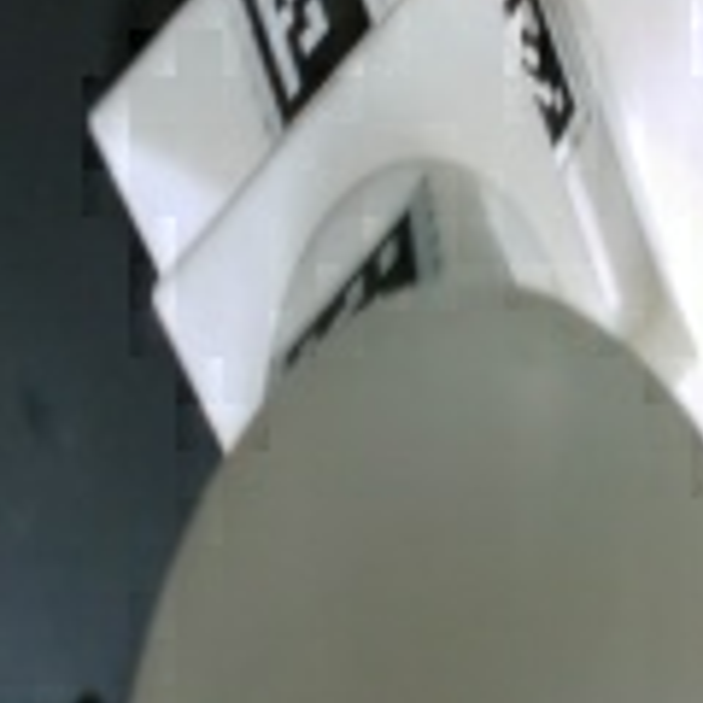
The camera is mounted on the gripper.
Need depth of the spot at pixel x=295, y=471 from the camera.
Approximately 7.9 cm.
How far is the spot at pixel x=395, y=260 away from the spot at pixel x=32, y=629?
Approximately 13.5 cm.
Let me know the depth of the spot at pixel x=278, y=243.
Approximately 13.7 cm.
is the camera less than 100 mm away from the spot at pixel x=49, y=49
Nope.
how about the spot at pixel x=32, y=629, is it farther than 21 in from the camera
Nope.
